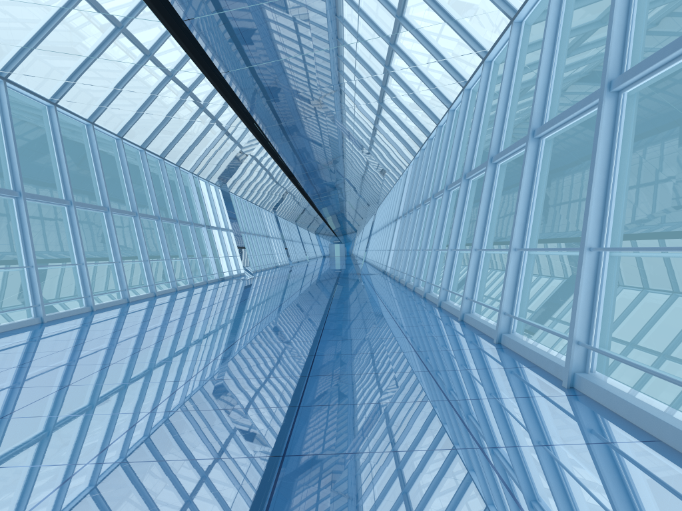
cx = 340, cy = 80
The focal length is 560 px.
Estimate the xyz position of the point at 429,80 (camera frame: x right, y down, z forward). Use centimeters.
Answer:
(181, 2, 1158)

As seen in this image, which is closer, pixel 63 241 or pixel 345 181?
pixel 345 181

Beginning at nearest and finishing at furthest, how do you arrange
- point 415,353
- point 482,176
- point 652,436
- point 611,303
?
point 652,436
point 415,353
point 482,176
point 611,303

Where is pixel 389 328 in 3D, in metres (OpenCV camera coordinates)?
(0.63, 3.25, 7.38)

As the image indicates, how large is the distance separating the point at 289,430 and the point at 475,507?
1.40 metres

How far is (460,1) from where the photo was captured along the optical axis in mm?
7815

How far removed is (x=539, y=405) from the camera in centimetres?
361

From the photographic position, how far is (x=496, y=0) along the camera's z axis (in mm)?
8097

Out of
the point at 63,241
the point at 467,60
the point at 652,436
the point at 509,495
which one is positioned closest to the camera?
the point at 509,495

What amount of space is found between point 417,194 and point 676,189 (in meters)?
23.6

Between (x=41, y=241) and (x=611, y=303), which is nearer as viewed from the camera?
(x=611, y=303)

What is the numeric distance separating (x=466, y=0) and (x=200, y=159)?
13404 millimetres

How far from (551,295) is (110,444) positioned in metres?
23.7

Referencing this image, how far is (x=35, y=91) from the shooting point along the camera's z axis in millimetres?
11773

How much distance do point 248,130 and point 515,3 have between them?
21.0 ft

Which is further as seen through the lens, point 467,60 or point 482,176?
point 482,176

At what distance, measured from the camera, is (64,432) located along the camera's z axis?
345 centimetres

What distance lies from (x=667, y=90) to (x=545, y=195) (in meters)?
17.9

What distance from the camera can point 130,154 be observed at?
35.6 meters

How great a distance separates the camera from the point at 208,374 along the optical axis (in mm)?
4965

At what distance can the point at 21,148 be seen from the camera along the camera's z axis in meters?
35.7

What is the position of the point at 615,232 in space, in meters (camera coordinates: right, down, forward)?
(14.04, 7.83, 28.89)

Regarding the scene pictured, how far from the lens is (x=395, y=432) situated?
3.20m
